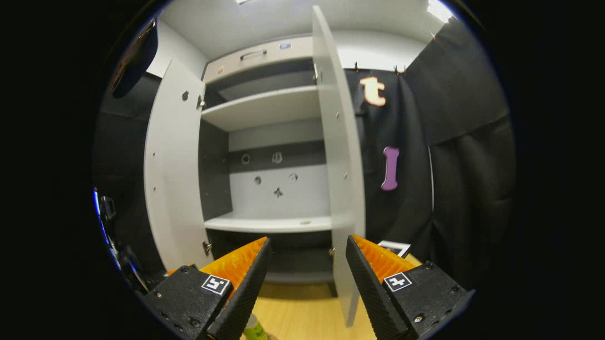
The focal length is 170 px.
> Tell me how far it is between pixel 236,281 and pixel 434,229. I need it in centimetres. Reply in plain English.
About 127.2 centimetres, straight-line.
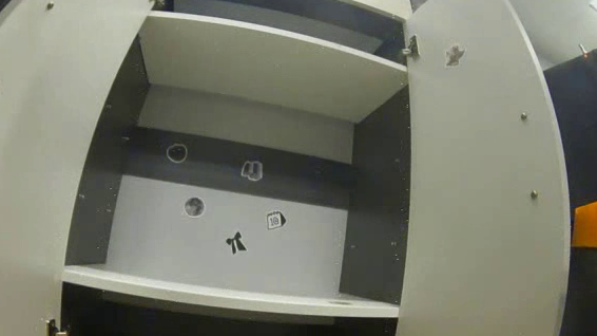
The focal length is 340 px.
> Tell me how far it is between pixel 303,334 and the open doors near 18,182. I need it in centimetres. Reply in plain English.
About 62.2 centimetres, straight-line.
